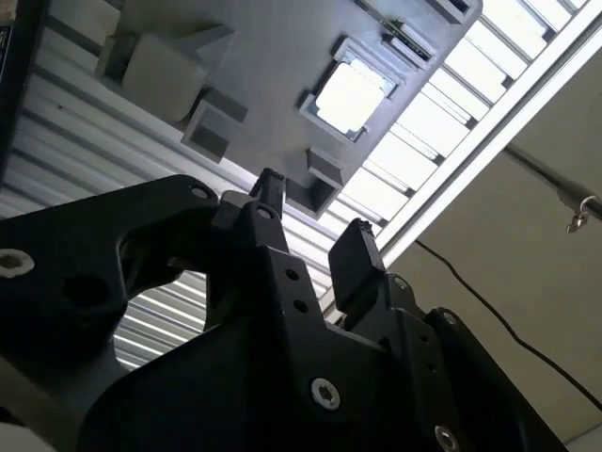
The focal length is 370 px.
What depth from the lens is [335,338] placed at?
0.077 metres

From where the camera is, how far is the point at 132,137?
0.318 metres

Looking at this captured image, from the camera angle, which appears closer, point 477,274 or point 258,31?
point 258,31

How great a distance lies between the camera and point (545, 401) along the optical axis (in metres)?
1.933

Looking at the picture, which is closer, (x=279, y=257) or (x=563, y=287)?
(x=279, y=257)

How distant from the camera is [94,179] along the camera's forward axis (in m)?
0.338

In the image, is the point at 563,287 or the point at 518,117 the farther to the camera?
the point at 563,287

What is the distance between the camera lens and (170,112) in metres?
0.167

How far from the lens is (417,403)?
0.071 meters

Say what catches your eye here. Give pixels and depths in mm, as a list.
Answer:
- cpu [350,97]: 284 mm

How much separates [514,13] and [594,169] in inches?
49.05

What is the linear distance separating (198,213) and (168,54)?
9.1 centimetres

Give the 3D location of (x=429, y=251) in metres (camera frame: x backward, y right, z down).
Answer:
(-1.355, 0.471, 0.097)

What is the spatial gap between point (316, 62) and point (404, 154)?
113mm

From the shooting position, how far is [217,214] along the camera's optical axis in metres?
0.104

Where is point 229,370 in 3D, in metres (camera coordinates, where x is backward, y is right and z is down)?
(-0.067, -0.013, 0.026)

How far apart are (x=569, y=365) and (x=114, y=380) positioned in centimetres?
220.2

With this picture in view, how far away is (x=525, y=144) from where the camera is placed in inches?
46.59
